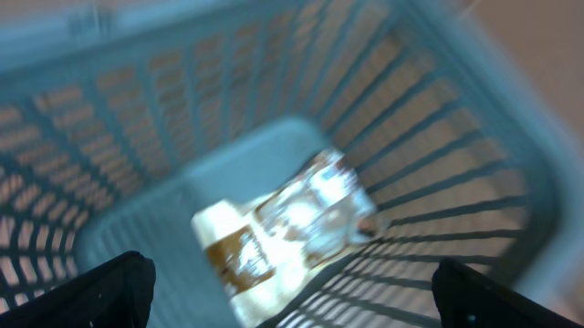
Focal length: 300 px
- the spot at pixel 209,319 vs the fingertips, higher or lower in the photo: lower
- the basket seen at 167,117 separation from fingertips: 23.7 centimetres
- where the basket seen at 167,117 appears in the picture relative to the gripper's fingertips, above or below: above
